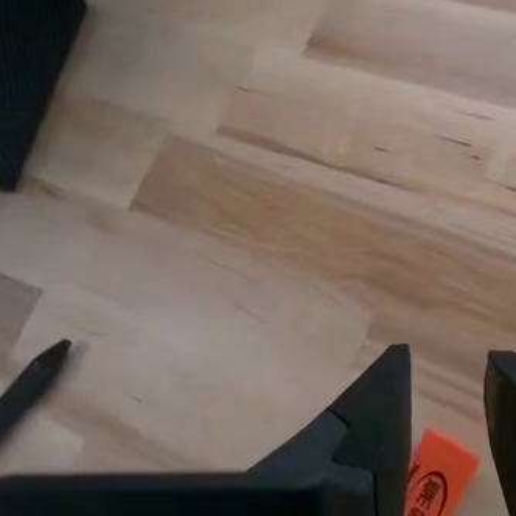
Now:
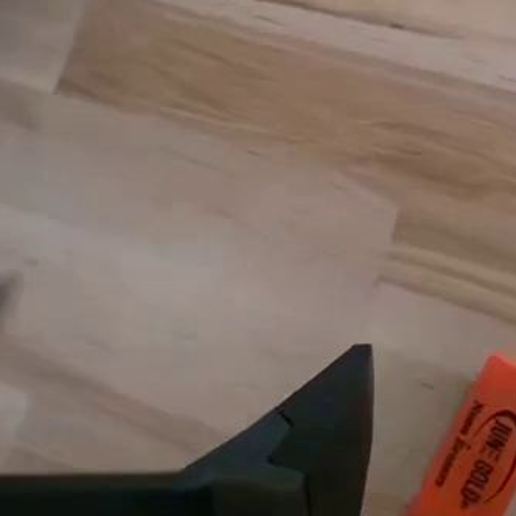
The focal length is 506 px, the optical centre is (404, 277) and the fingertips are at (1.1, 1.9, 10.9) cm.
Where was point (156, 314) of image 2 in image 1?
[186, 381]
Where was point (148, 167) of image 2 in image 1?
[191, 269]
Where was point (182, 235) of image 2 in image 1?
[212, 322]
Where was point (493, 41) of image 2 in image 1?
[449, 197]
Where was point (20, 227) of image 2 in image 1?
[92, 308]
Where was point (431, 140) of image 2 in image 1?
[400, 266]
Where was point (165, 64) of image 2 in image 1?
[211, 195]
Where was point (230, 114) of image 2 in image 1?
[255, 235]
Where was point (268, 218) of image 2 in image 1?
[276, 315]
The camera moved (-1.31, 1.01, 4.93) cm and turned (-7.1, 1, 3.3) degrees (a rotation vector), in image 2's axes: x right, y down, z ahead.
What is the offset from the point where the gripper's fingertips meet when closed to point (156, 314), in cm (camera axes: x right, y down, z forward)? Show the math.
Match in image 1: (186, 381)
Lens distortion: small
Corrected for the turn = (186, 381) rotated by (7.1, -1, -3.3) degrees = (184, 330)
Disparity in x = 184 - 156 = 28 px
Pixels from centre = 184 - 404 = -220 px
Depth = (focal length · move right - pixels from centre · move ahead) / disparity = (506 · (-1.31) - (-220) · 4.93) / 28 = (-662.86 - (-1084.6)) / 28 = 421.74 / 28 = 15.1 cm
Right of the camera = (x - centre x) · depth / focal length = (156 - 404) · 15.1 / 506 = -7.4 cm
Down from the camera = (y - centre y) · depth / focal length = (314 - 277) · 15.1 / 506 = 1.1 cm
Offset = (right, down, depth) - fingertips = (-7.4, 1.1, 15.1) - (1.1, 1.9, 10.9) = (-8.5, -0.8, 4.2) cm
Is that point where the fingertips would close? no
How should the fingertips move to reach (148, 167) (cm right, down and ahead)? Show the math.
Match in image 1: (191, 269)
Lens distortion: small
Corrected for the turn = (191, 269) rotated by (7.1, -1, -3.3) degrees = (177, 218)
Disparity in y = 218 - 167 = 51 px
Pixels from centre = 218 - 277 = -59 px
Depth = (focal length · move down - pixels from centre · move ahead) / disparity = (506 · 1.01 - (-59) · 4.93) / 51 = (511.06 - (-290.87)) / 51 = 801.93 / 51 = 15.7 cm
Right of the camera = (x - centre x) · depth / focal length = (148 - 404) · 15.7 / 506 = -7.9 cm
Down from the camera = (y - centre y) · depth / focal length = (167 - 277) · 15.7 / 506 = -3.4 cm
Offset = (right, down, depth) - fingertips = (-7.9, -3.4, 15.7) - (1.1, 1.9, 10.9) = (-9.0, -5.3, 4.8) cm
Is that point where the fingertips would close? no
